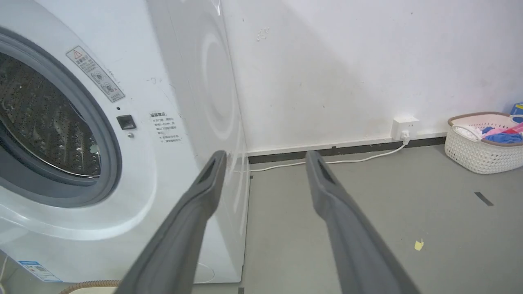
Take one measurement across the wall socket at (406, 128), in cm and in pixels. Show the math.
Actual span ≈ 11.4 cm
Edge pixels: (392, 128), (419, 128)
Apparent span = 419 - 392 = 27 px
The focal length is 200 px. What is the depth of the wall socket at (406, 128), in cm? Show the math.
Distance = focal length * actual span / apparent span = 200 * 11.4 / 27 = 84.4 cm
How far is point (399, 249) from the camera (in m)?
0.55
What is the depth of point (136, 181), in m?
0.36
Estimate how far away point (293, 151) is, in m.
0.93
